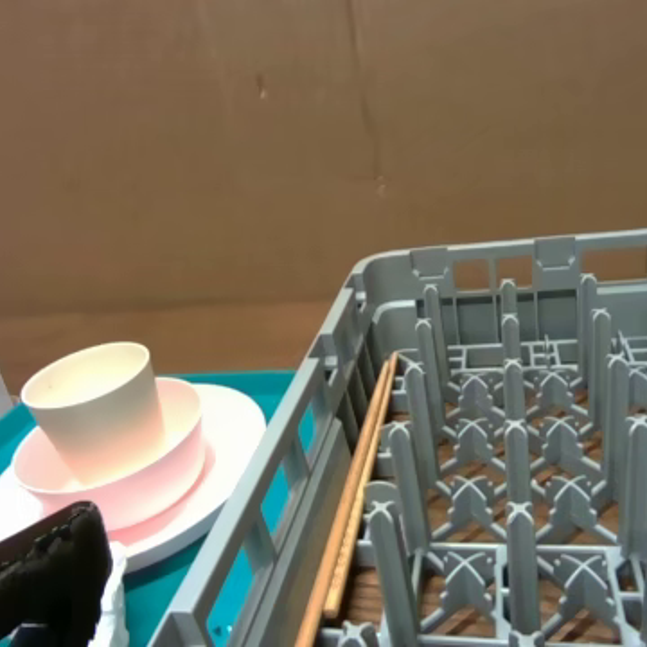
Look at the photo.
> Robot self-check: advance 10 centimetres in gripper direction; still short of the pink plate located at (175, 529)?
Yes.
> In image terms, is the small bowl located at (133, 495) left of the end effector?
Yes.
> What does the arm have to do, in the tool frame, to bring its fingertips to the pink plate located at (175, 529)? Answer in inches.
Left 4.8 inches, down 7.0 inches and forward 7.2 inches.
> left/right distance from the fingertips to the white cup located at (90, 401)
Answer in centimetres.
Left 16.9 centimetres.
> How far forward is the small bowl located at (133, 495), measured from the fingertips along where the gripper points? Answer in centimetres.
19.3 centimetres.
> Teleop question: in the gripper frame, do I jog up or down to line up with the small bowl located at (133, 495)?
Down.
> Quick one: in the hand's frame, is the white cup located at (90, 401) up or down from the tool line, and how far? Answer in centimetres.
Down 10.8 centimetres.
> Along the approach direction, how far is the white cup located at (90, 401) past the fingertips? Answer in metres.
0.210 metres.
